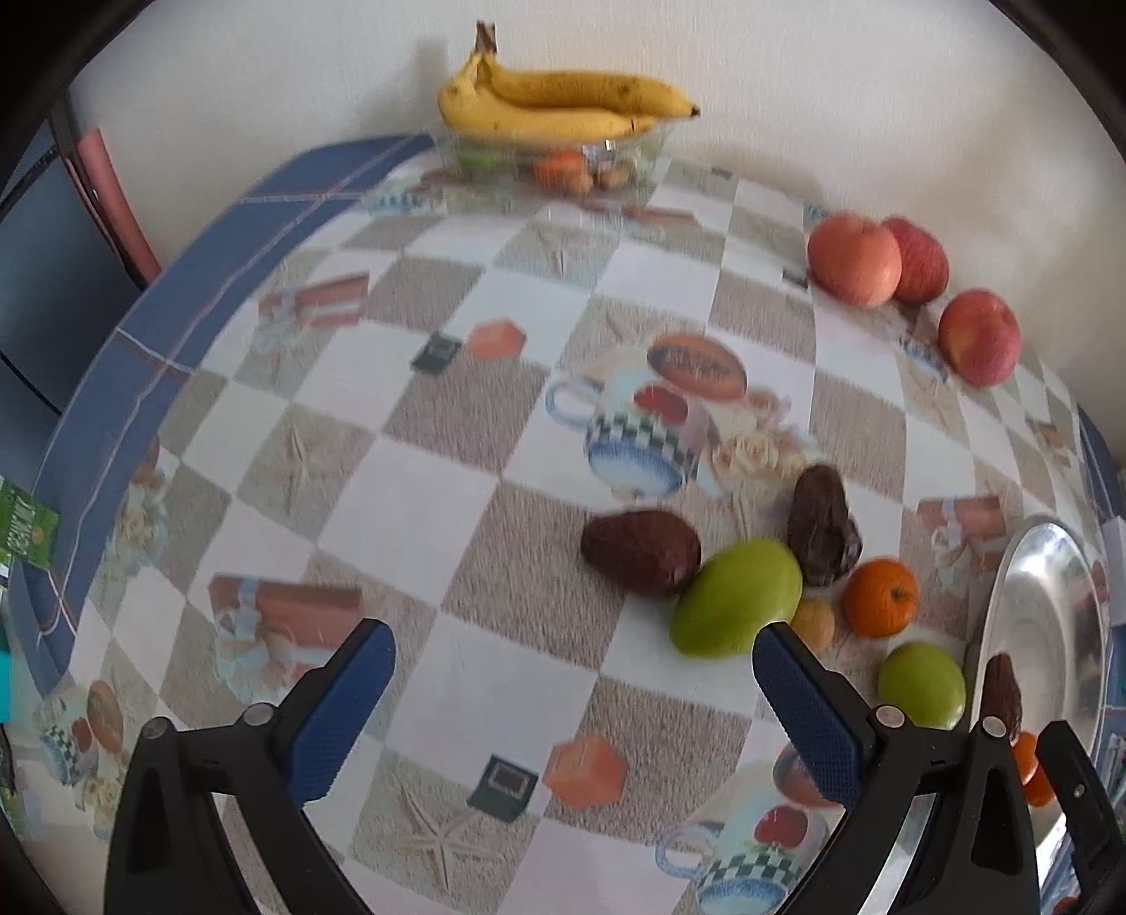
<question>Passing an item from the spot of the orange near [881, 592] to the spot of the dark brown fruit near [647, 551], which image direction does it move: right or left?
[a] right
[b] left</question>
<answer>b</answer>
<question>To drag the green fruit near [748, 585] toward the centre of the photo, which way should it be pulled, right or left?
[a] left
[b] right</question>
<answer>a</answer>
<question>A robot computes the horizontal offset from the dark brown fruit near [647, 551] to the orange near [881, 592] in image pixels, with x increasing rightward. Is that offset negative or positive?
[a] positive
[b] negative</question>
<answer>a</answer>
